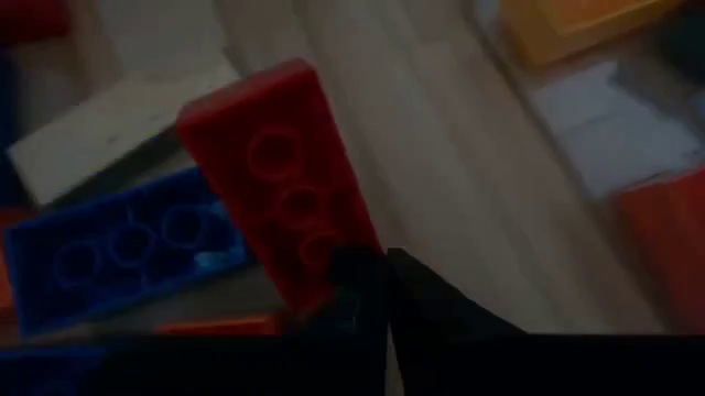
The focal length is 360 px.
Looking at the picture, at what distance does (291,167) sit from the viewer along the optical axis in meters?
0.080

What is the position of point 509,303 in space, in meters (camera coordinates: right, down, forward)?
(0.055, 0.037, 0.125)

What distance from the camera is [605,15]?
4.67 inches

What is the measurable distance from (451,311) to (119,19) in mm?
163

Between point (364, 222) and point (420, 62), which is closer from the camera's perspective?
point (364, 222)

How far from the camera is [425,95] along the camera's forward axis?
5.44 inches

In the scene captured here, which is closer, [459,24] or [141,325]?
[141,325]

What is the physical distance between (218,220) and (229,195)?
34 millimetres

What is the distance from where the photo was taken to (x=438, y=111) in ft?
0.450

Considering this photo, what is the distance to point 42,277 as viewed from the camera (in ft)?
0.348

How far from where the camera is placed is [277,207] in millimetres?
82

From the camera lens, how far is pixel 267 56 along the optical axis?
139 millimetres

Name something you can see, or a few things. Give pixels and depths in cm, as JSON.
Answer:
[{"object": "blue block", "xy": [121, 259], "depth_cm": 10.4}, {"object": "red block", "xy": [275, 176], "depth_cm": 7.9}]

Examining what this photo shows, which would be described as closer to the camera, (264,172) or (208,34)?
(264,172)

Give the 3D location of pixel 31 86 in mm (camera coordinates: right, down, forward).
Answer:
(-122, -43, 133)

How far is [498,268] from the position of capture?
0.127m

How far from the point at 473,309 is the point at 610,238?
0.095 metres
